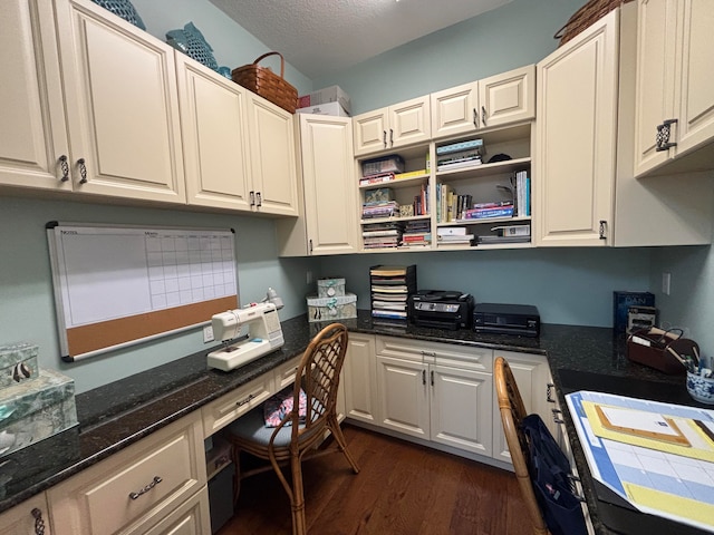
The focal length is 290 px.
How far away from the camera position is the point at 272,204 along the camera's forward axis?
189cm

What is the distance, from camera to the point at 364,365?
208 centimetres

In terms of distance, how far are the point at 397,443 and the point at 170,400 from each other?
1560mm

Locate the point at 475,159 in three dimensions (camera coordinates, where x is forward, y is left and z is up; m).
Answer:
(1.86, -0.77, 0.70)

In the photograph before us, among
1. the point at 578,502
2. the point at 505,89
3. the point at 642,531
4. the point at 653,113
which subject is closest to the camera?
the point at 642,531

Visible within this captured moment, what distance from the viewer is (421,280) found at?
236cm

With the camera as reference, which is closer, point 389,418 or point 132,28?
point 132,28

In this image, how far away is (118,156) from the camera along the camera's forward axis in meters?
1.13

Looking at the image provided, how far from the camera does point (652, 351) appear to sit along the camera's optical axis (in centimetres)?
124

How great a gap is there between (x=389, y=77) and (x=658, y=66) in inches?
68.3

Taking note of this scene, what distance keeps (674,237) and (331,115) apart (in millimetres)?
2076

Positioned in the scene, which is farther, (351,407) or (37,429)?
(351,407)

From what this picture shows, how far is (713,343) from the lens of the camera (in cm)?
108

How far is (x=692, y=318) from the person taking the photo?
1235 millimetres

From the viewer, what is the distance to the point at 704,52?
79 centimetres

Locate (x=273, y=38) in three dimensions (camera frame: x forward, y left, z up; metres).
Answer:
(2.12, 0.62, 1.70)

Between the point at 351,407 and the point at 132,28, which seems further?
the point at 351,407

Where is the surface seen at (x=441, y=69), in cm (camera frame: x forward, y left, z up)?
(213, -63, 148)

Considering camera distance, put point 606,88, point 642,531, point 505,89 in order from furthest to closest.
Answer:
1. point 505,89
2. point 606,88
3. point 642,531

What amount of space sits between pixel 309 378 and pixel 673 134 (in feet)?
5.30

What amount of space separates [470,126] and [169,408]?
2.14 meters

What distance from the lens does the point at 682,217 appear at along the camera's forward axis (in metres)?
1.21

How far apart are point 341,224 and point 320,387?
1189mm
